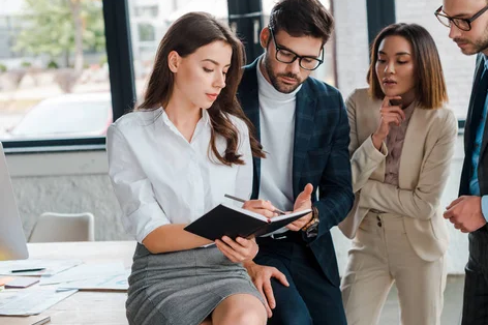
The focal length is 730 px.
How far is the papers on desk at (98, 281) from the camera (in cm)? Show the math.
Edge pixels: (58, 287), (130, 272)
Physical size ≈ 24.8 cm
Size in the image = sqrt((130 - 58)^2 + (287 - 272)^2) = 74 px
Distance from the camera = focal length * physical size / size in the image = 730 * 24.8 / 74 = 244.6 cm
